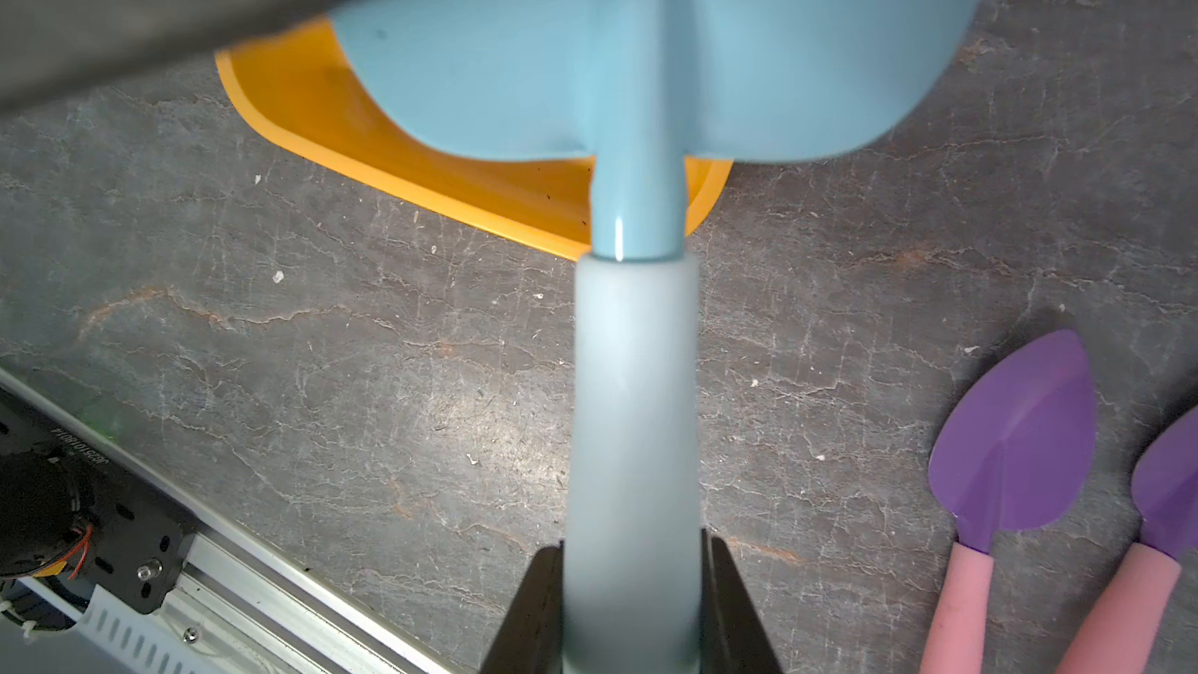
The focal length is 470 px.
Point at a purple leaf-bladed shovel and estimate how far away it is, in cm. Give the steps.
Location: (1011, 458)
Edges: (921, 663), (1067, 329)
Size in pixels = sqrt((1067 - 921)^2 + (663 - 329)^2) = 365 px
Real size ≈ 17.6 cm
Distance = focal length * real size / size in pixels = 470 * 17.6 / 365 = 22.7 cm
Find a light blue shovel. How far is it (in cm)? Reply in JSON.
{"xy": [642, 43], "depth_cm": 5.8}
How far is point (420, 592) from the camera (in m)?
0.30
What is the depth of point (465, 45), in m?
0.06
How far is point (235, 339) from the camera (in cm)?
30.5
